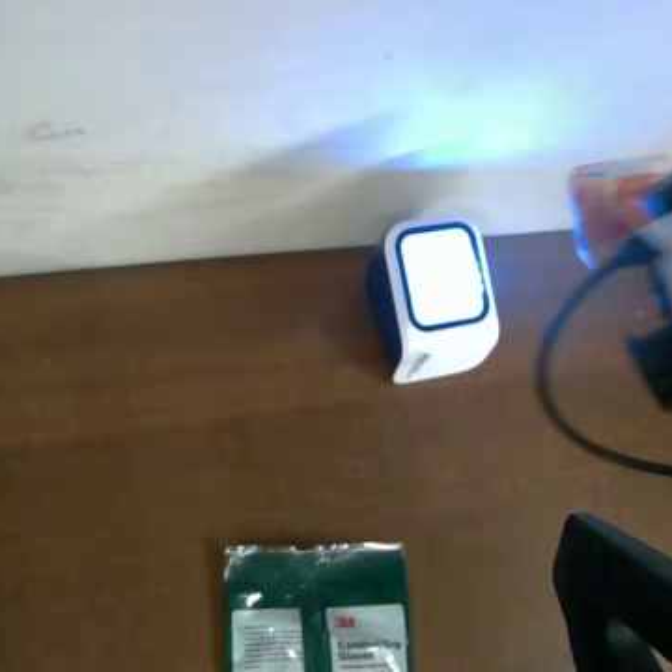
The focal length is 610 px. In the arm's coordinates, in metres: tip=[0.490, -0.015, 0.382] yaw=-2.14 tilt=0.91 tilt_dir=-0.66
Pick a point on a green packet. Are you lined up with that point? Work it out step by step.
Green packet: at (316, 598)
Where the gripper would land if lowered straight down: (196, 611)
Gap right in the image ≈ 0.089 m
Gap up in the image ≈ 0.011 m
Image right, in the arm's axes = (cos(yaw), sin(yaw)) = (cos(-2.14), sin(-2.14)) = (-0.539, -0.842)
Image up, in the arm's axes = (-sin(yaw), cos(yaw)) = (0.842, -0.539)
Move = gap right · image right + gap up · image up = 0.089 · (-0.539, -0.842) + 0.011 · (0.842, -0.539) = (-0.039, -0.081) m
Target = tip + move = (0.490, -0.015) + (-0.039, -0.081) = (0.451, -0.096) m
Length of the move = √((-0.039)² + (-0.081)²) = 0.090 m
Lined up (within 0.02 m)? 0.090 ≥ 0.02, so no
